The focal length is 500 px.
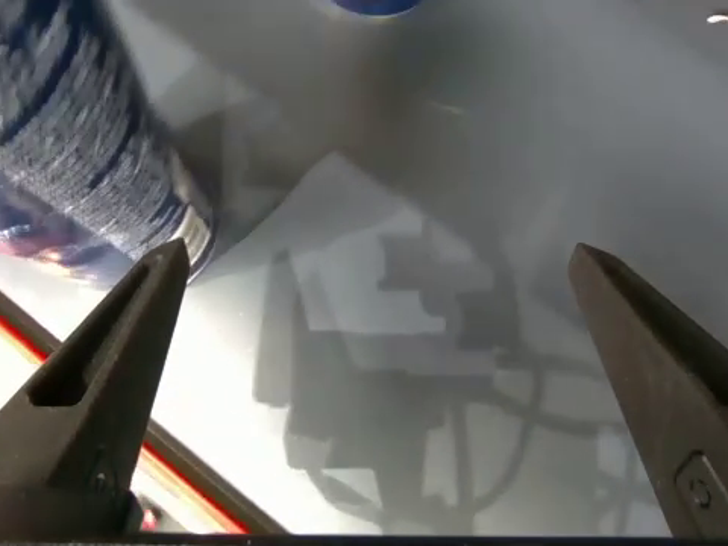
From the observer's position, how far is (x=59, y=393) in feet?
0.251

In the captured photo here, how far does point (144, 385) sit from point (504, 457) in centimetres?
16.6

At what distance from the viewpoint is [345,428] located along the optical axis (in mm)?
210

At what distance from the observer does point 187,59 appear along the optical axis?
0.739ft

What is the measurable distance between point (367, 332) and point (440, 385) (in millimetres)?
39

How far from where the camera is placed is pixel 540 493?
8.25 inches

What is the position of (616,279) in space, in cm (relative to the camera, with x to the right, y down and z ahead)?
(5.2, 0.1, 10.4)

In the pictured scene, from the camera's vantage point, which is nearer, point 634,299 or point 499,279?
point 634,299

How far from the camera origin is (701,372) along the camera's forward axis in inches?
3.37

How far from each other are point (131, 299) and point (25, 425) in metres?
0.031

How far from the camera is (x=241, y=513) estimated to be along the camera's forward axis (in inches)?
8.03

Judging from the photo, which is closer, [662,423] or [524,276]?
[662,423]

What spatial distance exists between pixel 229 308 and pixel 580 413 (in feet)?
0.523

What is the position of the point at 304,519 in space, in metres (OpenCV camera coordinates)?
(-0.026, 0.105, 0.209)

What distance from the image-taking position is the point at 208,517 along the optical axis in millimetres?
203

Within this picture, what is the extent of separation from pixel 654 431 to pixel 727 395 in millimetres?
14

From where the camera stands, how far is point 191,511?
0.662 ft

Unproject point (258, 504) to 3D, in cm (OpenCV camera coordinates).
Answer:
(-4.5, 9.9, 20.9)

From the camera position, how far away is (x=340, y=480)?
0.208m

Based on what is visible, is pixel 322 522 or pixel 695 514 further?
pixel 322 522

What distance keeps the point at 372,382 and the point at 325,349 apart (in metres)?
0.025
